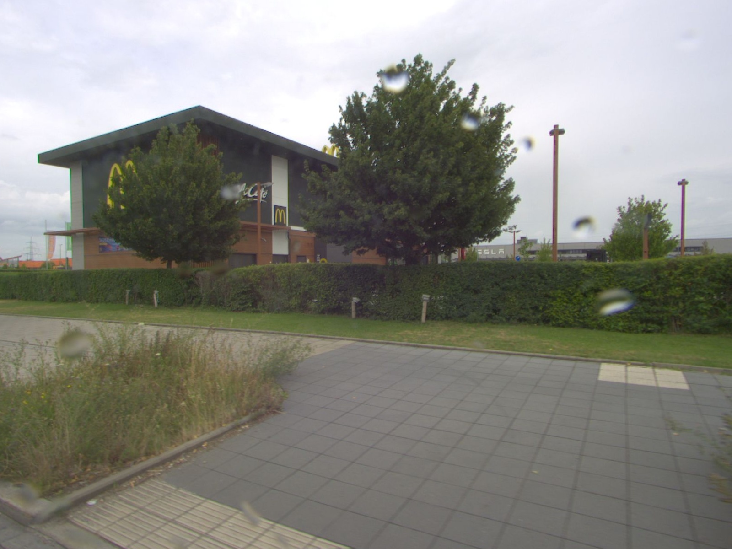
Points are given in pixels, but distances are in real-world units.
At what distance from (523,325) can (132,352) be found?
314 inches

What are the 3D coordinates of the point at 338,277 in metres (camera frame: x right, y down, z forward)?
(-0.79, 0.09, 12.54)

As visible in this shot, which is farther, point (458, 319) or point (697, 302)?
point (458, 319)

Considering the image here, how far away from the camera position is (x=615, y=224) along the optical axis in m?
26.5

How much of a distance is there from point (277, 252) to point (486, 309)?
69.7 ft

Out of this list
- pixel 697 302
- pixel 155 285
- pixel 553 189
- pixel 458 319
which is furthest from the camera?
pixel 155 285

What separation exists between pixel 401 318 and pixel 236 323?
407 centimetres

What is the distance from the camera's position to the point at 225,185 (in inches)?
675

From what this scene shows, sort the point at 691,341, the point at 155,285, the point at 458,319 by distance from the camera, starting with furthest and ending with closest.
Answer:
the point at 155,285 → the point at 458,319 → the point at 691,341

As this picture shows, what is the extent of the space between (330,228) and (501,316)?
4.43 m

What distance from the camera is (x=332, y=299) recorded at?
1254 centimetres

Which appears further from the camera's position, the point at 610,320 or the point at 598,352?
the point at 610,320

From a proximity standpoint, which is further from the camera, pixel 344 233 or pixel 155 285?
pixel 155 285

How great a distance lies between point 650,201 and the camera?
994 inches

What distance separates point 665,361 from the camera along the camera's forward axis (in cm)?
635

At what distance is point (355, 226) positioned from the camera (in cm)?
981

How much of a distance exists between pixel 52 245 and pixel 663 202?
257 ft

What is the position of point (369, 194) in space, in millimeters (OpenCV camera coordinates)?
(75, -1855, 10934)

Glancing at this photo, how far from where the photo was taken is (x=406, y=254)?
10717mm

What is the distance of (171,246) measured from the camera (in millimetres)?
15733

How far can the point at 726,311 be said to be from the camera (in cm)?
879

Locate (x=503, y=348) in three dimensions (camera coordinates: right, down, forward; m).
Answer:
(2.18, 1.15, 7.33)

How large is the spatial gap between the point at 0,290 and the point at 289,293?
19.8 meters
